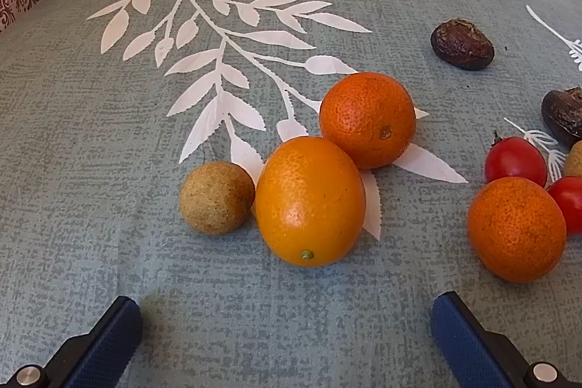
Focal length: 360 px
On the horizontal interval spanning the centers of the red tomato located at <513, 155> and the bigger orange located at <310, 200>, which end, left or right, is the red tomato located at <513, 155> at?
right
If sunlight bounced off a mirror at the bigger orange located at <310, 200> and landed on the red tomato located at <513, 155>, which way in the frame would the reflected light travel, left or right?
right
